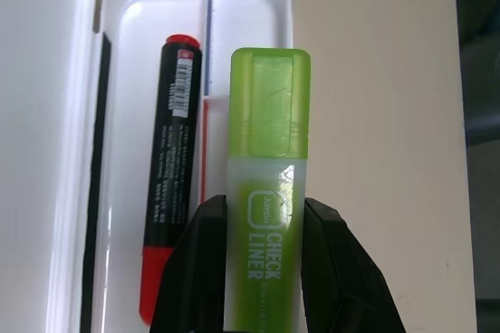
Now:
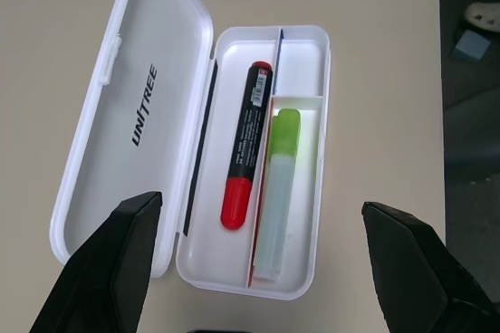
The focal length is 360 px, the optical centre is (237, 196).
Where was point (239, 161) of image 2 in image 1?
[159, 218]
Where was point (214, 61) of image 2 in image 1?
[101, 35]
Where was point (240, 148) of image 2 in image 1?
[159, 195]
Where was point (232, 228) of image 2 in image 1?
hidden
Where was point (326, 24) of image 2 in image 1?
out of view
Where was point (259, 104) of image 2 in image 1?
[184, 113]
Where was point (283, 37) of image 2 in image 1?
out of view
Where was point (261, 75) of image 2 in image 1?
[182, 61]
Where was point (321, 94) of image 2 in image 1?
hidden
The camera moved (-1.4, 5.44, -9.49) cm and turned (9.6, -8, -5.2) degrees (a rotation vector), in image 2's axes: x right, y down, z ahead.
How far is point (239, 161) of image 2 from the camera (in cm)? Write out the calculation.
Same point in image 1: (159, 218)
Lens distortion: small
With the camera's turn undone = (159, 218) rotated by (-9.6, 8, 5.2) degrees = (205, 274)
Shift in y = 274 - 161 = 113 px
Pixels from centre = 274 - 196 = 78 px
Depth = (focal length * move down - pixels from centre * move ahead) / shift = (360 * 5.44 - 78 * (-9.49)) / 113 = (1958.4 - (-740.22)) / 113 = 2698.62 / 113 = 23.9 cm
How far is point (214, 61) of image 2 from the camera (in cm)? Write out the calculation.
Same point in image 1: (101, 35)
Lens distortion: small
With the camera's turn undone = (101, 35) rotated by (-9.6, 8, 5.2) degrees = (173, 99)
Shift in x = 173 - 214 = -41 px
Pixels from centre = 173 - 237 = -64 px
Depth = (focal length * move right - pixels from centre * move ahead) / shift = (360 * (-1.4) - (-64) * (-9.49)) / (-41) = (-504 - 607.36) / (-41) = -1111.36 / (-41) = 27.1 cm
